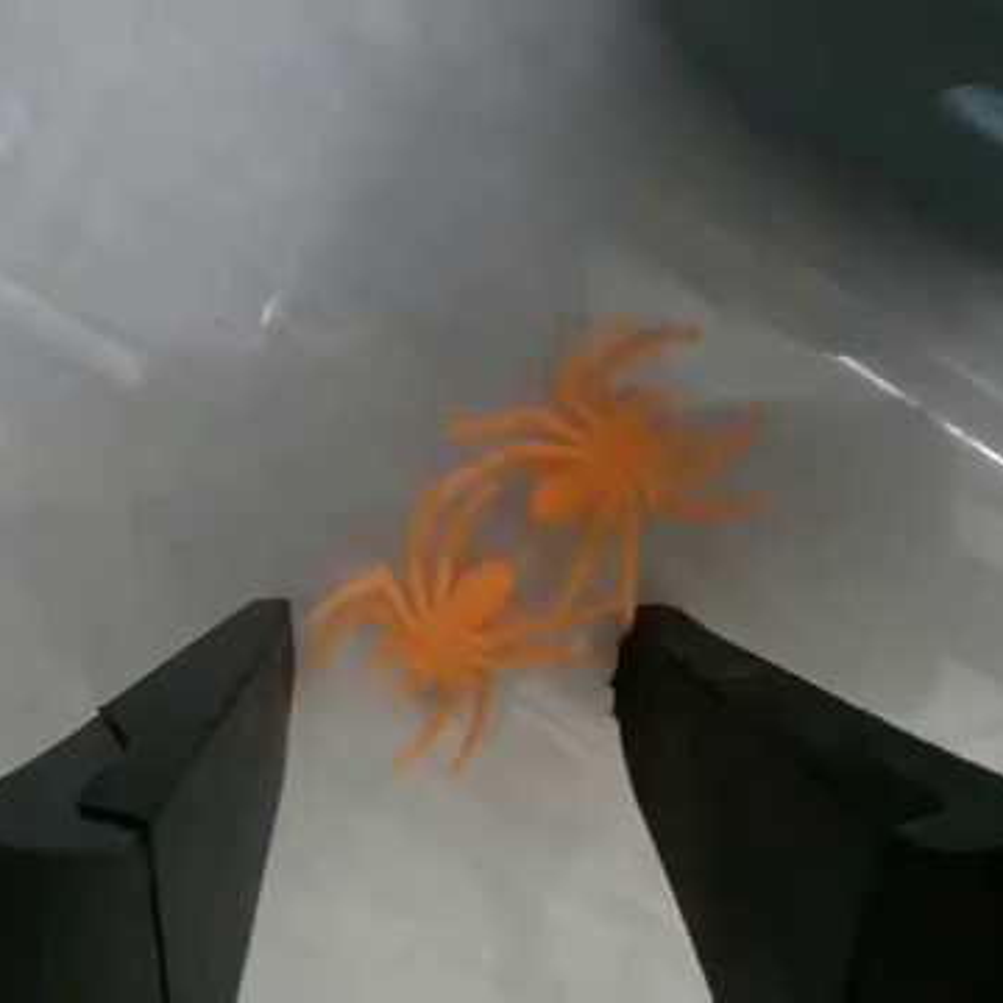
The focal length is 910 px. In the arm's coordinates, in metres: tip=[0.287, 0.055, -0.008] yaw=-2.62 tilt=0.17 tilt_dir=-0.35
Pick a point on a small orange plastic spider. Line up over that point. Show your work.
Small orange plastic spider: pixel (458, 639)
Where the gripper would land: (476, 650)
Error right in the image ≈ -0.003 m
Error up in the image ≈ 0.001 m
Image right, in the arm's axes = (cos(yaw), sin(yaw)) = (cos(-2.62), sin(-2.62)) = (-0.867, -0.498)
Image up, in the arm's axes = (-sin(yaw), cos(yaw)) = (0.498, -0.867)
Move = error right × image right + error up × image up = -0.003 × (-0.867, -0.498) + 0.001 × (0.498, -0.867) = (0.003, 0.001) m
Goal = tip + move = (0.287, 0.055) + (0.003, 0.001) = (0.290, 0.056) m
Distance to move = √(0.003² + 0.001²) = 0.003 m
Lined up to begin with (within 0.02 m)? 0.003 < 0.02, so yes
